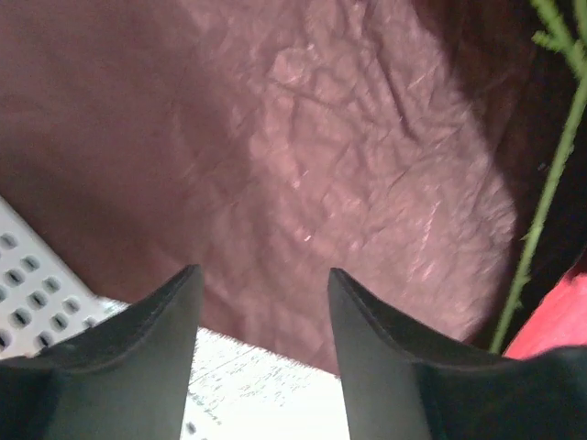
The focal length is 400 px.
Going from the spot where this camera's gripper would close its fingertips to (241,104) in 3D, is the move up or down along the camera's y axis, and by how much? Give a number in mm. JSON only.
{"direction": "up", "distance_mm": 77}

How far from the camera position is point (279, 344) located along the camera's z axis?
0.255 metres

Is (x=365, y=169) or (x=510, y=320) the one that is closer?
(x=365, y=169)

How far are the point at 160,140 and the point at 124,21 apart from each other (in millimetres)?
58

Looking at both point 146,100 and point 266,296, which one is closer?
point 146,100

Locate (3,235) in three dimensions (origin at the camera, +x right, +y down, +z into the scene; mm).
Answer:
(-141, 7, 183)

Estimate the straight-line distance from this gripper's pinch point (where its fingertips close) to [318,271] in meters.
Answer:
0.095

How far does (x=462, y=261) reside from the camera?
24.7cm

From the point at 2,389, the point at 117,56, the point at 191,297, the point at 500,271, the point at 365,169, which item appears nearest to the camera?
the point at 2,389

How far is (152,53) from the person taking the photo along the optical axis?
19.0 centimetres

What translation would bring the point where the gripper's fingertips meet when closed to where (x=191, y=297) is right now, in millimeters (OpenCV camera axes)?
(-23, 7, -22)

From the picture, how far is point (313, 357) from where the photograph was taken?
0.261 metres

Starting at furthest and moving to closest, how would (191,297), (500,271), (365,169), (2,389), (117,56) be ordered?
(500,271)
(365,169)
(117,56)
(191,297)
(2,389)

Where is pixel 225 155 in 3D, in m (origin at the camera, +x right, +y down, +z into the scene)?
(-0.037, -0.035, 0.210)

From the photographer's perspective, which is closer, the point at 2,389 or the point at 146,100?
the point at 2,389

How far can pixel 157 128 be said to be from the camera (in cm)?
20.2

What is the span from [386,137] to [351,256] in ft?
0.233

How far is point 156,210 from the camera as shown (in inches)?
8.52

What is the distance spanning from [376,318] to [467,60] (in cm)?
16.8

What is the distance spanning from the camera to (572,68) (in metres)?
0.214

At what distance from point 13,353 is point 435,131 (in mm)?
225

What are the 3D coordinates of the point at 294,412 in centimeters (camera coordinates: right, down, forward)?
(0.1, 13.5, 27.6)

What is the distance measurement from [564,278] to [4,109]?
0.333m

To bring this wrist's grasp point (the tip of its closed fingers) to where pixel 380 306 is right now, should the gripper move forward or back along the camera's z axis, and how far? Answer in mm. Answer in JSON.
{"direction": "back", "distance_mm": 44}

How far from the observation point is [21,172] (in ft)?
0.662

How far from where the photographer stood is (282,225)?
227mm

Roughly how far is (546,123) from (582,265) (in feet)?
0.298
